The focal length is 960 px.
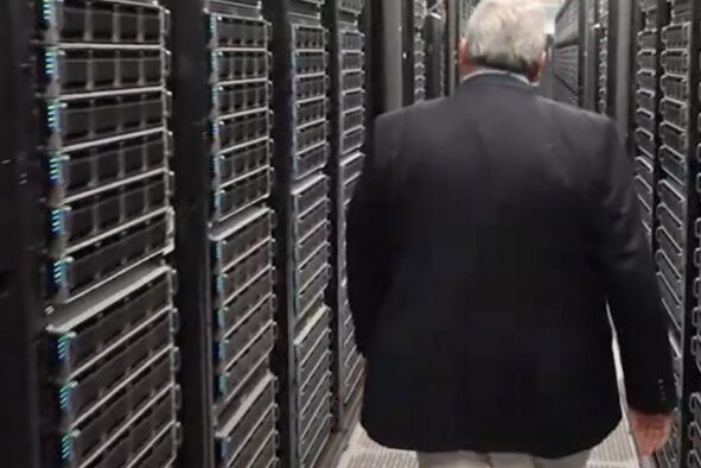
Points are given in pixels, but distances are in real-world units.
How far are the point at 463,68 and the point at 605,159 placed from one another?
392 millimetres

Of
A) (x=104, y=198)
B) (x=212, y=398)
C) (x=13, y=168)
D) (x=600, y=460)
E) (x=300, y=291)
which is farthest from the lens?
(x=600, y=460)

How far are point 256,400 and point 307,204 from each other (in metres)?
0.77

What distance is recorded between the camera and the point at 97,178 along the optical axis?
5.85 feet

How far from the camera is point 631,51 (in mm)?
4408

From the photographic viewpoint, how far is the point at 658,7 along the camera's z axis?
11.3 feet

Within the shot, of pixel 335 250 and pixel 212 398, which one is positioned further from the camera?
pixel 335 250

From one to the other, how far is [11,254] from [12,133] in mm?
186

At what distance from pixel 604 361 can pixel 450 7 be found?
8980 mm

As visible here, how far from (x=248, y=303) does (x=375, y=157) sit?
0.81 metres

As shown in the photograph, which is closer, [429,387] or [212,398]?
[429,387]

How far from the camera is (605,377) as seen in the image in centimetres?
201

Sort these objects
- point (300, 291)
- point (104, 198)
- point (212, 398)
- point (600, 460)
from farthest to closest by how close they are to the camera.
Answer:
point (600, 460)
point (300, 291)
point (212, 398)
point (104, 198)

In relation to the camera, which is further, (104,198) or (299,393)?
(299,393)

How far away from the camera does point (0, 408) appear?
1.53 metres

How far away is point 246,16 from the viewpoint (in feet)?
8.50

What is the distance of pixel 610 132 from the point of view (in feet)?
6.33

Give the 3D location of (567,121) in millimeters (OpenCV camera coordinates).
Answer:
(449, -231, 1938)

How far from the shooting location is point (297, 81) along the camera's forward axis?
3093mm

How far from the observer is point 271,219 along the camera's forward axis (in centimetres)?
290

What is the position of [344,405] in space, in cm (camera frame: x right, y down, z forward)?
(-2, 74, 426)

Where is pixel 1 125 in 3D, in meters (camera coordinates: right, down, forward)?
(-0.51, -0.16, 1.45)

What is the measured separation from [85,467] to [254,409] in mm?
1022
